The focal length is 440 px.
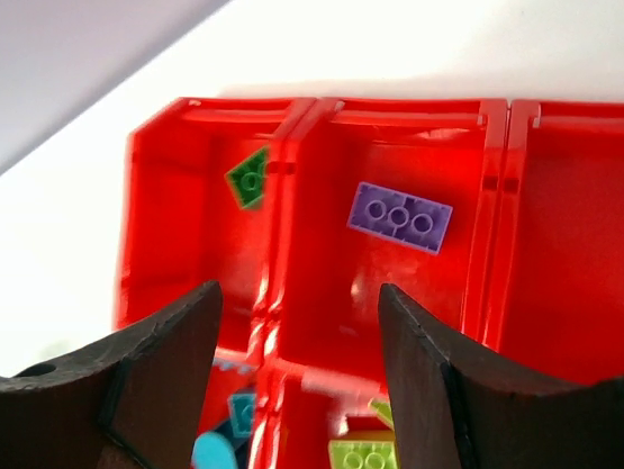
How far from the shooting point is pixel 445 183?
0.984 ft

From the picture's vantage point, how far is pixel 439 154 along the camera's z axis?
0.301 metres

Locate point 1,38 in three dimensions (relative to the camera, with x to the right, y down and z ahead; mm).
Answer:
(-218, -138, 309)

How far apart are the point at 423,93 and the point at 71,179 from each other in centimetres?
33.9

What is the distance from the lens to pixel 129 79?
400 millimetres

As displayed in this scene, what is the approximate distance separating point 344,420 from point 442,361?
0.269 m

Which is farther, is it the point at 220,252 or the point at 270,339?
the point at 220,252

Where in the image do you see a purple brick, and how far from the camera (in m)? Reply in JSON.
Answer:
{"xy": [399, 216], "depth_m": 0.292}

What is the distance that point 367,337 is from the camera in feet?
1.037

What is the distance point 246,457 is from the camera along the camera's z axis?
13.61 inches

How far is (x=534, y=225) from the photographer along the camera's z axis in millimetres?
281

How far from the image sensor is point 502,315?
21.9cm

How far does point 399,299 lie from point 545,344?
206 mm

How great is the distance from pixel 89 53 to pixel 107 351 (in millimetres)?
347

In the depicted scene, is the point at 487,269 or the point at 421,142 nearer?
the point at 487,269

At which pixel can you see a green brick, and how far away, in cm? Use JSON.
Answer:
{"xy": [246, 179], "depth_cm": 33.0}

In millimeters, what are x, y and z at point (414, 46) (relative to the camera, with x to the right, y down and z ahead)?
(71, -130, 307)

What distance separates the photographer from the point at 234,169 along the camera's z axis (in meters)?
0.334

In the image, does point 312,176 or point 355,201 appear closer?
point 312,176
